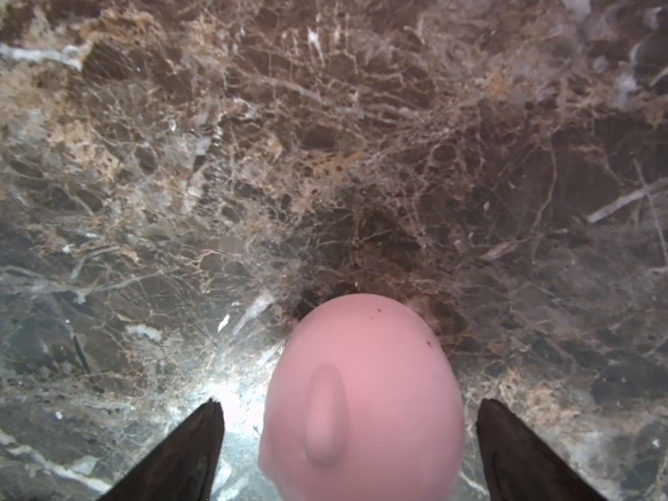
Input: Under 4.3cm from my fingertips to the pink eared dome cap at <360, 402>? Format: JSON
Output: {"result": true}
